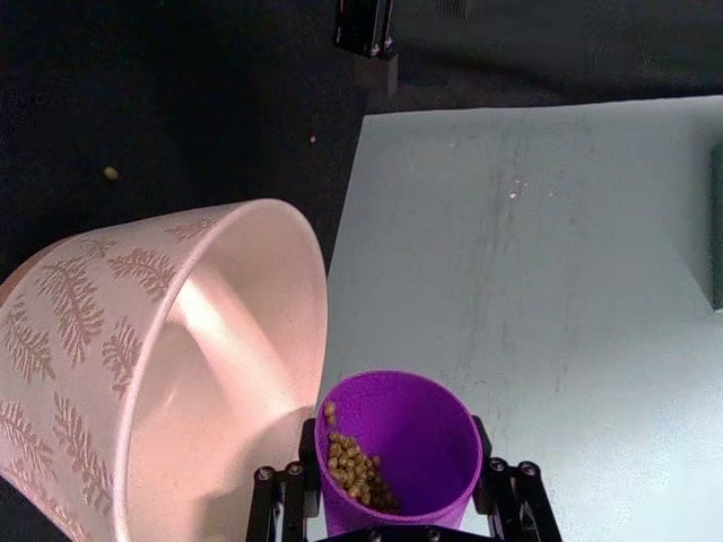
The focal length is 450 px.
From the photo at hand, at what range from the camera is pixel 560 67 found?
68.8cm

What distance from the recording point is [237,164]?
0.269m

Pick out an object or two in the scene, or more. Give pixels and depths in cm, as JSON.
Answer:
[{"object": "beans", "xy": [357, 469], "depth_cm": 16.0}]

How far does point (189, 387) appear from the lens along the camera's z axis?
8.52 inches

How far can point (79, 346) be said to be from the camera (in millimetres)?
110

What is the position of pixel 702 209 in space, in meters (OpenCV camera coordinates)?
(0.527, -0.096, 0.680)

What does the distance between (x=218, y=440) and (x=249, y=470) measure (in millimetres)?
20

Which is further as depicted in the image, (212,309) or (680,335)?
(680,335)

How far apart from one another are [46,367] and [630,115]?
87.7cm

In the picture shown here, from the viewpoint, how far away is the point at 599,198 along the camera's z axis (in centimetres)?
71.6

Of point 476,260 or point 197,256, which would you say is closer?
point 197,256

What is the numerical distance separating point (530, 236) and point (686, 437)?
352 mm

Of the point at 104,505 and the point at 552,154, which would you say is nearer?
the point at 104,505

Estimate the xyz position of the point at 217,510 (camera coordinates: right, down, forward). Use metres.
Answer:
(-0.058, 0.097, 0.179)

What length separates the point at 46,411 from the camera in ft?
0.363

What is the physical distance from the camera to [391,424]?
0.536 ft

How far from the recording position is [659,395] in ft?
2.040

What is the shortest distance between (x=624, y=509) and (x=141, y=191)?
0.698 metres
